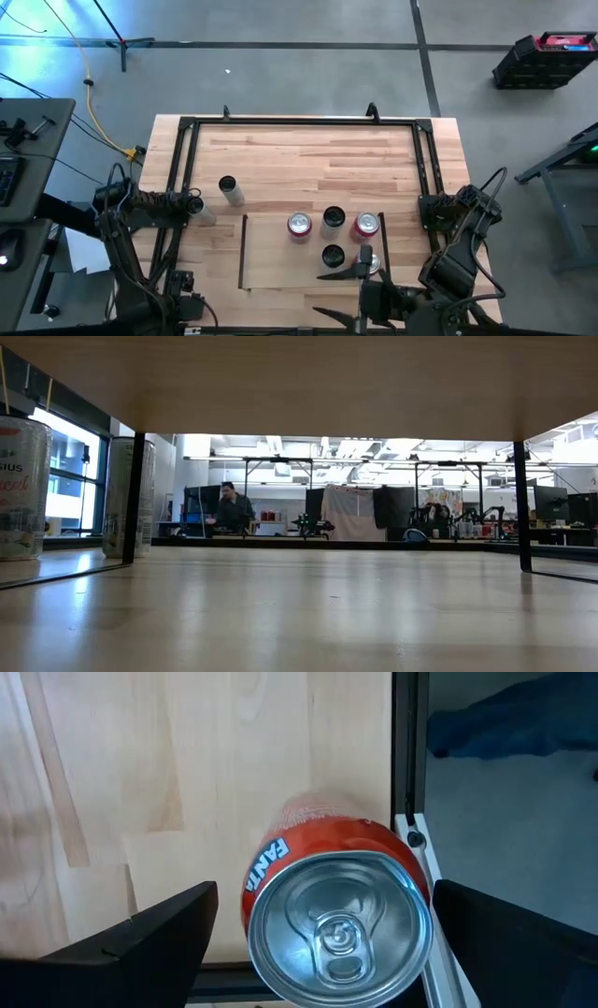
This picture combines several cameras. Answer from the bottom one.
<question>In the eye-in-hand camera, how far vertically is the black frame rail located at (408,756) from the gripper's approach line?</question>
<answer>0.041 metres up in the tool frame.</answer>
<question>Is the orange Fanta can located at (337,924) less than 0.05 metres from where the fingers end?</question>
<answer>yes</answer>
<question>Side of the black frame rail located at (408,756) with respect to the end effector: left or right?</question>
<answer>Confirmed: right.</answer>
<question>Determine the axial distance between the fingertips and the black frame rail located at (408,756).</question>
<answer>Approximately 0.106 metres.</answer>
